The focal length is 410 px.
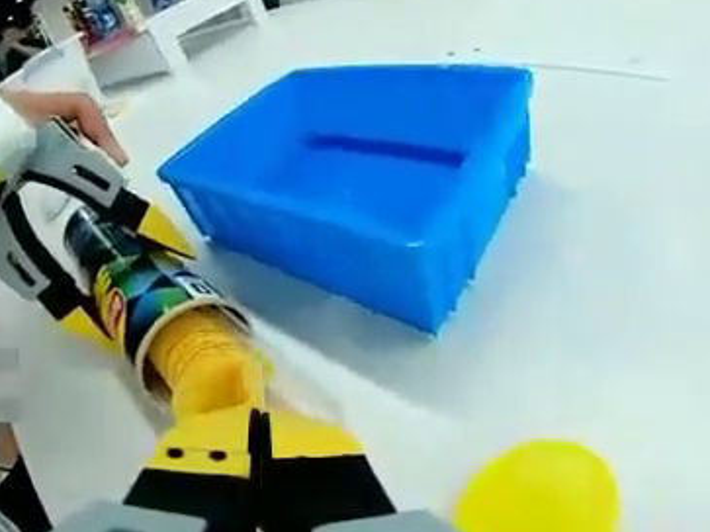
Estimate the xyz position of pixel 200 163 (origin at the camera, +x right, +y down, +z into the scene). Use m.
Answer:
(-0.120, -0.080, 0.299)

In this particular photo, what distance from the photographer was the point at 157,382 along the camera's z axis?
19.1 cm

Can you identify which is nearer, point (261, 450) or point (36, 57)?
point (261, 450)

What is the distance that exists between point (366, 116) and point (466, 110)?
0.096 meters

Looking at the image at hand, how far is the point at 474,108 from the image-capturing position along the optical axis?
0.888 feet

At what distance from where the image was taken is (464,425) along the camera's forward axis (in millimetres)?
176

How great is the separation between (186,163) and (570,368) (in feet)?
0.953

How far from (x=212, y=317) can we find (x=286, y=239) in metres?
0.065

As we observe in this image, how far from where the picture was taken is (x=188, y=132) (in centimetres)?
54.1

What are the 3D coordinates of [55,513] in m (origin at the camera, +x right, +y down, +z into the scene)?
(-0.167, 0.163, 0.169)

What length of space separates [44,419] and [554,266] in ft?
1.165

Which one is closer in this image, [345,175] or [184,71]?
[345,175]

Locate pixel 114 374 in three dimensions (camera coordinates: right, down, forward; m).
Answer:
(-0.162, 0.082, 0.246)

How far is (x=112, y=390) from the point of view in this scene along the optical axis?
0.775 feet

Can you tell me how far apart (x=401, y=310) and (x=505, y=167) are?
10.3 cm

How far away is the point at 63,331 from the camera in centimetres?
29.3

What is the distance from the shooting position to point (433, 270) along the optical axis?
178mm

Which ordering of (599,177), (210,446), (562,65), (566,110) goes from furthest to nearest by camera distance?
(562,65) > (566,110) > (599,177) > (210,446)

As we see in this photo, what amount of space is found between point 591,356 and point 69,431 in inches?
12.33

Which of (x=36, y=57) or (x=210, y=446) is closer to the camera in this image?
(x=210, y=446)

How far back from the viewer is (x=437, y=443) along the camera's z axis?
0.571 ft

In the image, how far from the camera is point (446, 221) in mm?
164

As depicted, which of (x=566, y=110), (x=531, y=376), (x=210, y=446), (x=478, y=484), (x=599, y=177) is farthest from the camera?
(x=566, y=110)
